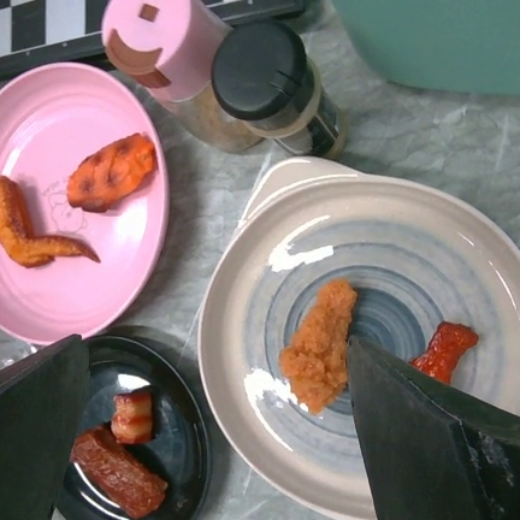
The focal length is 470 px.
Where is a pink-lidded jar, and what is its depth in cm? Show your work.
Location: (164, 42)
Endpoints: (158, 101), (225, 24)
Span in the image = sqrt((225 - 158)**2 + (101 - 24)**2) = 102 px
True span ~ 4.8 cm
Depth = focal length * true span / span in the image = 470 * 4.8 / 102 = 22.1 cm
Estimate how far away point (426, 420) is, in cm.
8.6
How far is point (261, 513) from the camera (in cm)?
30.1
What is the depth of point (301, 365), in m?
0.24
